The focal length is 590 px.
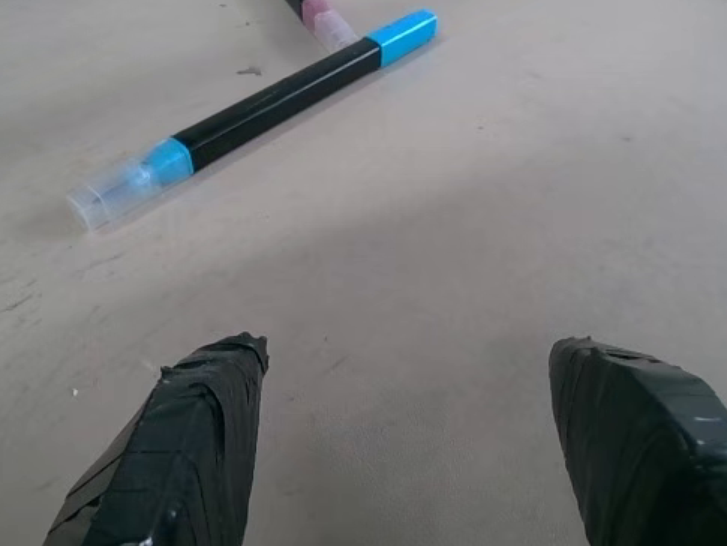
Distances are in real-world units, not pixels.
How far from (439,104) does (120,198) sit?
103mm

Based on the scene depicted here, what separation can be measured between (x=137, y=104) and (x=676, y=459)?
0.182m

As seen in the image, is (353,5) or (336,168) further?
(353,5)

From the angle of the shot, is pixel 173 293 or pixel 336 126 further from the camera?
pixel 336 126

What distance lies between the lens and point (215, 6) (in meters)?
0.236

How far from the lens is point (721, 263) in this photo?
14.9 cm

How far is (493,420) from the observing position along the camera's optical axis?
0.377 feet

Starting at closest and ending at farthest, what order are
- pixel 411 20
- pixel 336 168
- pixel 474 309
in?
pixel 474 309 < pixel 336 168 < pixel 411 20

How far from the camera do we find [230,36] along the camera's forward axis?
0.724ft

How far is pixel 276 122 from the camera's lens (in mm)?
185

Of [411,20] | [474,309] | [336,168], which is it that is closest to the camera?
[474,309]

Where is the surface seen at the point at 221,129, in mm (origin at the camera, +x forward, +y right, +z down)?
(174, -41, -42)

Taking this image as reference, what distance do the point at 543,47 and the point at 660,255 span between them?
0.104 m

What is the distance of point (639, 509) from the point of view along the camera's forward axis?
0.230 feet

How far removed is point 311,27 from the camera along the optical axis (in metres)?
0.224

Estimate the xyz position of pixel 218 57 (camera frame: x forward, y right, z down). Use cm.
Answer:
(21.1, -5.1, -7.6)

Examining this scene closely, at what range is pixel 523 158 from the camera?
0.177 meters

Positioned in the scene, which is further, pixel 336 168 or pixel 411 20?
pixel 411 20

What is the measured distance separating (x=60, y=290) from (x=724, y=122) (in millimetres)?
202

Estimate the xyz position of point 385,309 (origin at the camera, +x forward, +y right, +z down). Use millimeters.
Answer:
(137, 5, 9)

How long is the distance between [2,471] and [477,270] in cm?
11.0

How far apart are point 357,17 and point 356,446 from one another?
0.579 feet

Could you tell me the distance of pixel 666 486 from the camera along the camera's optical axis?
0.214 feet
